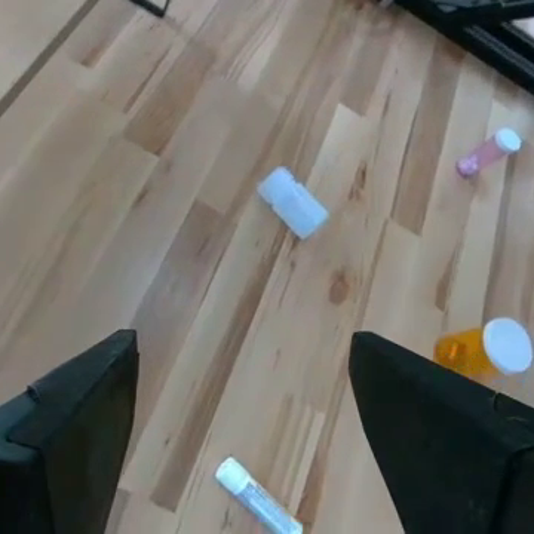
From the camera's viewpoint, on which side of the orange vial near 485,353 is the white bottle near 232,475 not located: left or right? Answer in JSON.
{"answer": "right"}
If you average the pixel positions of the orange vial near 485,353 and the white bottle near 232,475, is the result to the left or right of the white bottle near 232,475? Answer in JSON.
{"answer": "right"}
